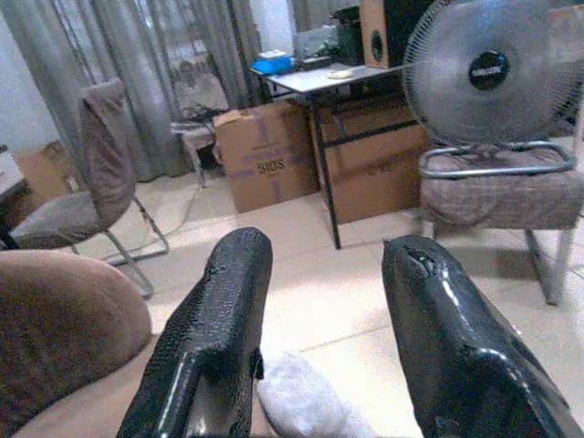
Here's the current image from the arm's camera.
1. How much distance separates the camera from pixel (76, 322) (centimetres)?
about 72.0 centimetres
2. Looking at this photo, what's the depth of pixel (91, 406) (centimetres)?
about 69.2 centimetres
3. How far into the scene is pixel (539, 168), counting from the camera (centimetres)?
about 100.2 centimetres
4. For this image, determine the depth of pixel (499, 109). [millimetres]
about 1008 millimetres
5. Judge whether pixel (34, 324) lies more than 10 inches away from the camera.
yes
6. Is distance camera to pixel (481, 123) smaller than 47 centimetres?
no
